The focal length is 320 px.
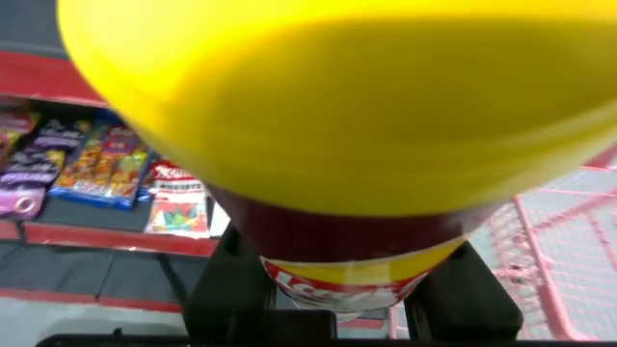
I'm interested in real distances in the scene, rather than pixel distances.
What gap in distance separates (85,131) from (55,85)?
0.49 m

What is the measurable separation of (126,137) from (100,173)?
0.331ft

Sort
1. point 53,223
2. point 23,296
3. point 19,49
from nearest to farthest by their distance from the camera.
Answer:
point 19,49, point 53,223, point 23,296

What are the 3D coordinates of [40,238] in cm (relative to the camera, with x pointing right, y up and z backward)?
(-53.4, -12.6, -64.6)

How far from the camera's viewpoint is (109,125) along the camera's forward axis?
2.379 feet

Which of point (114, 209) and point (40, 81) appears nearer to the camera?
point (40, 81)

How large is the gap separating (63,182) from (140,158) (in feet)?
0.49

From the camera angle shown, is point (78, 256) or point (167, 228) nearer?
point (167, 228)

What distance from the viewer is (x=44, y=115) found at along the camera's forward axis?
0.75m

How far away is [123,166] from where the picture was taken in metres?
0.68

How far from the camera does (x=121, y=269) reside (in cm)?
96.8

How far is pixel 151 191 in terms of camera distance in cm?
67.2

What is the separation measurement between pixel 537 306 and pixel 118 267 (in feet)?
3.45

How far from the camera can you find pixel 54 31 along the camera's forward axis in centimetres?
32.3

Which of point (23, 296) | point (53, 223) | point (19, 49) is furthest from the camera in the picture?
point (23, 296)

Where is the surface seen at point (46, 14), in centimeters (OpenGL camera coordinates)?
(-27.8, 17.5, -34.3)

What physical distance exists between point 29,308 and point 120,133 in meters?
0.65

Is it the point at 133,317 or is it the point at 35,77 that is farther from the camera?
the point at 133,317

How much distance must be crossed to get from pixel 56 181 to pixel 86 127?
0.485 ft

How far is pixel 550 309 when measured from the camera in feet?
1.51

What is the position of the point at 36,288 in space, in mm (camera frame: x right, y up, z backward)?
(-764, -320, -911)

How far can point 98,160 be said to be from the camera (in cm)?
67.8

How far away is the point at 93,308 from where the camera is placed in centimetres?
95.9
